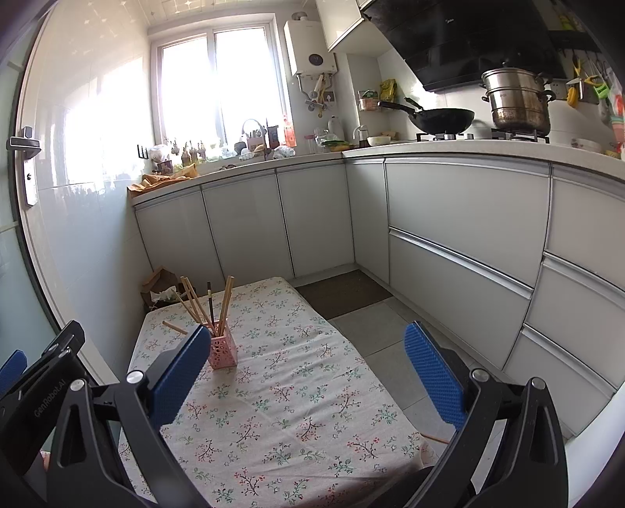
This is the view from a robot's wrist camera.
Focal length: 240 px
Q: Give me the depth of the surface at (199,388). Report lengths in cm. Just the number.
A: 46.7
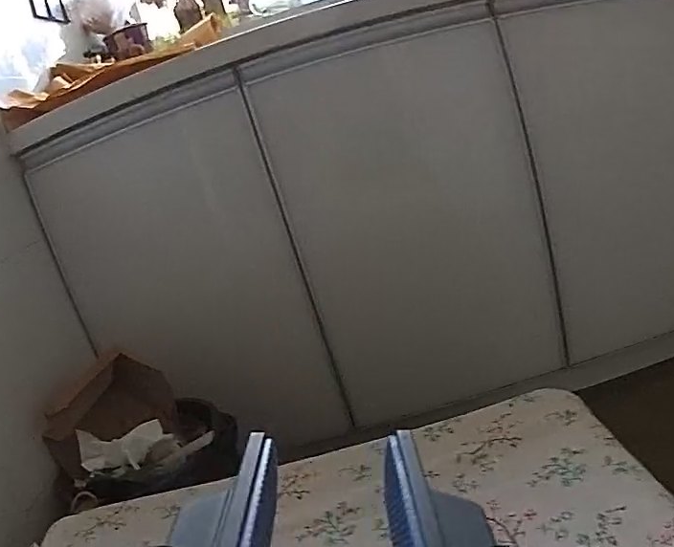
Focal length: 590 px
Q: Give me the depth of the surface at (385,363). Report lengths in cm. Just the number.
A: 98.3
